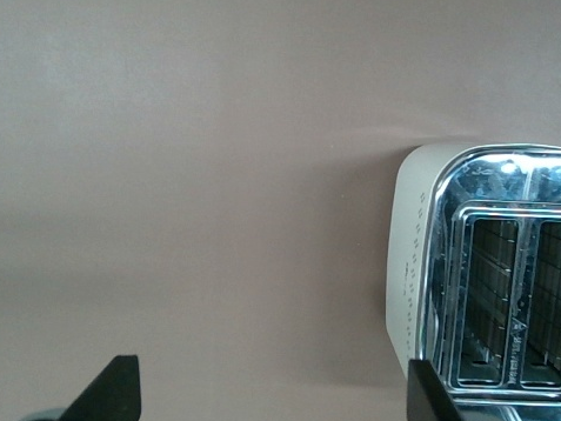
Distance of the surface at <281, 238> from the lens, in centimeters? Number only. 53.9
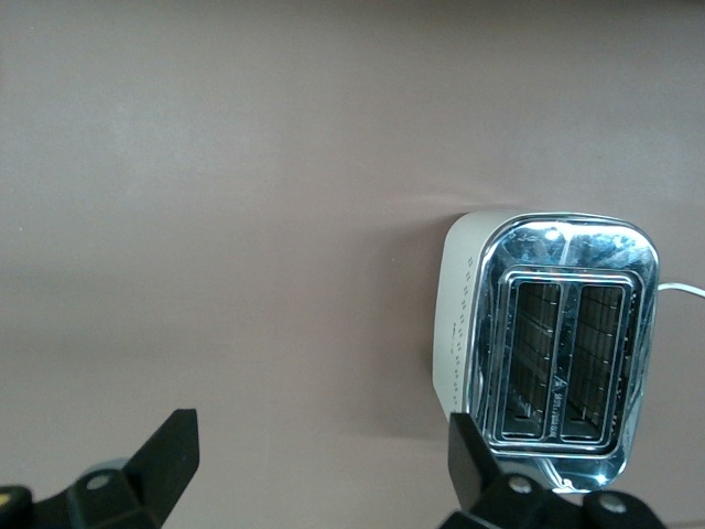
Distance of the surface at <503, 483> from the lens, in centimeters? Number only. 10.6
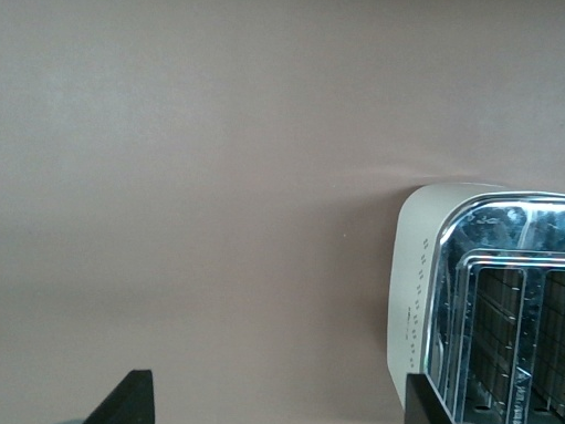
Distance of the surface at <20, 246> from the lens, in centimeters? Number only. 52.7
